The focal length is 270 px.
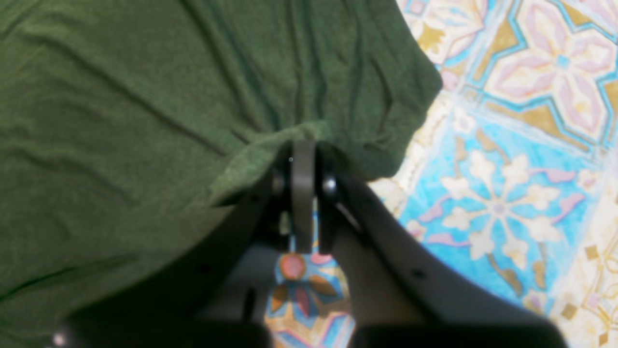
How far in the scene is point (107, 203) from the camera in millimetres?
202

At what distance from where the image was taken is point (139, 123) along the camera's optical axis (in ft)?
0.664

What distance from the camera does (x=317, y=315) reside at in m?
0.162

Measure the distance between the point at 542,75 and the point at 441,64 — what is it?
0.056 meters

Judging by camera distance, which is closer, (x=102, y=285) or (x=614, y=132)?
(x=614, y=132)

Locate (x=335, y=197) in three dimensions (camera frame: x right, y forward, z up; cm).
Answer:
(0.9, 8.8, -0.8)

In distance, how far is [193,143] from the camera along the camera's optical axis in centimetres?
19.2

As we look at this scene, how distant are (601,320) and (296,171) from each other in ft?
0.592

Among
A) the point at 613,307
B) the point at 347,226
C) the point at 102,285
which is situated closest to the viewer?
the point at 347,226

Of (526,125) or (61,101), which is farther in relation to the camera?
(61,101)

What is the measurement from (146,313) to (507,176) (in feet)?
0.580

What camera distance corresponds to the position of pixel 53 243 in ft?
0.680

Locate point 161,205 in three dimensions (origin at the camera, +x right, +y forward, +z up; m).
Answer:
(-0.107, 0.192, -0.022)

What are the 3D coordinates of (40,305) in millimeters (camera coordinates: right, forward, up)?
(-193, 187, -94)

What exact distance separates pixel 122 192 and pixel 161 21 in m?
0.137

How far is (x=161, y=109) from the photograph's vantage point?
19.9 centimetres

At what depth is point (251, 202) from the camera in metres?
0.083

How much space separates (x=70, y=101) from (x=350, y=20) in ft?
0.766

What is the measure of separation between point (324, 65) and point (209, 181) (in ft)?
0.366

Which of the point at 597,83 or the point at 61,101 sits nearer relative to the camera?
the point at 597,83

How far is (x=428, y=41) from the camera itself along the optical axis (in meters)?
0.165

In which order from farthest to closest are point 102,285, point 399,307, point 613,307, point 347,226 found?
point 102,285 → point 613,307 → point 347,226 → point 399,307

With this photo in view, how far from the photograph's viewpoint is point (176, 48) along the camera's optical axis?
202mm
